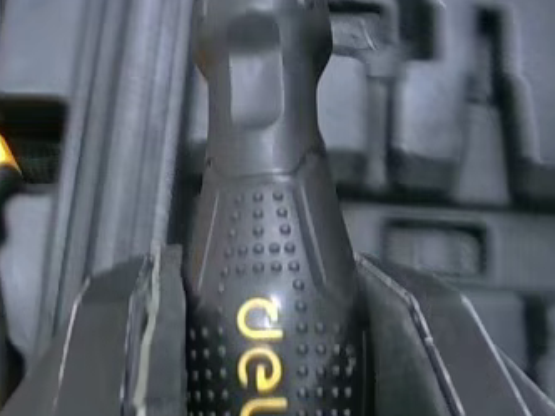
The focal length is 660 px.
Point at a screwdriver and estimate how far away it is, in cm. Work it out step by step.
Location: (276, 326)
Edge pixels: (187, 251), (349, 248)
Apparent size = √((349 - 187)² + (251 - 248)²) = 162 px
True size ≈ 2.0 cm
Distance from the camera = focal length · true size / apparent size = 660 · 2.0 / 162 = 8.1 cm
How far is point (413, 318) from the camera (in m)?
0.070
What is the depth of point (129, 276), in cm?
8.0
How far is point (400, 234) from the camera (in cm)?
14.6
